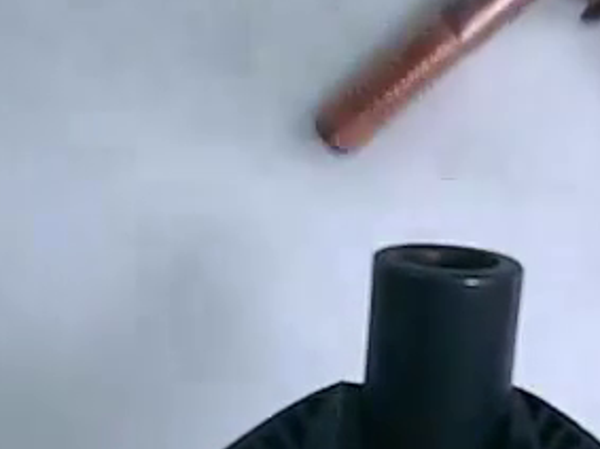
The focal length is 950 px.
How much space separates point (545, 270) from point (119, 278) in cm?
7.9

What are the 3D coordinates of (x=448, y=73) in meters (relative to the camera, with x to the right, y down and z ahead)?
(0.026, -0.027, 0.167)

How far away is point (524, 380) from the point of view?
17.5 cm

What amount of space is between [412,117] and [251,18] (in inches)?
1.28

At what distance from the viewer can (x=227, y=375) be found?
18.4cm

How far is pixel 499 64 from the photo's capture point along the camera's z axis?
16.5 centimetres

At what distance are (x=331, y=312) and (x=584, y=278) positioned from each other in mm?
47

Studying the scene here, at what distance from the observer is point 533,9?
0.162 metres

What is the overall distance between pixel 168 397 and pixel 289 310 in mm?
29

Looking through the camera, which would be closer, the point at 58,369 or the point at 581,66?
the point at 581,66

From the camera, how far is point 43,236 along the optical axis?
185 millimetres

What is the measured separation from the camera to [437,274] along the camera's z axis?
0.116 metres

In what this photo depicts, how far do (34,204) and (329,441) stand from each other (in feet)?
0.282

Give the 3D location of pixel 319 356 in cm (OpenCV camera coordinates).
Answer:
(0.3, 2.5, 18.1)

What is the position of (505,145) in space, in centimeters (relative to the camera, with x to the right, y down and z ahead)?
(3.6, -1.4, 16.7)

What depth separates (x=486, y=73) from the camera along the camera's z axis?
0.166 m

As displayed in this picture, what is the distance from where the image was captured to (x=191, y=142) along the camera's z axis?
0.177m

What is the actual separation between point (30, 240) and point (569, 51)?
103mm

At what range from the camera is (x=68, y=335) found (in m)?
0.188
